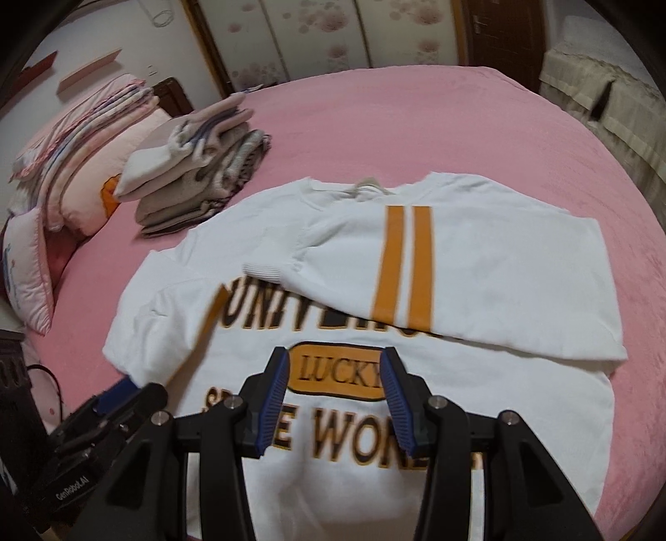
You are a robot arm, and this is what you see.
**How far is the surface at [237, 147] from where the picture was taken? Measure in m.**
About 0.408 m

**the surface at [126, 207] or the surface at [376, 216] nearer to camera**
The surface at [376, 216]

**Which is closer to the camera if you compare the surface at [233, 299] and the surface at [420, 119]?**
The surface at [233, 299]

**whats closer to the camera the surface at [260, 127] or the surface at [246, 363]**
The surface at [246, 363]

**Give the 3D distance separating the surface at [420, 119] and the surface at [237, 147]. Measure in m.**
About 0.367 m

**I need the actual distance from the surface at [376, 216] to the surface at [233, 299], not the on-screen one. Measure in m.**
About 0.175 m

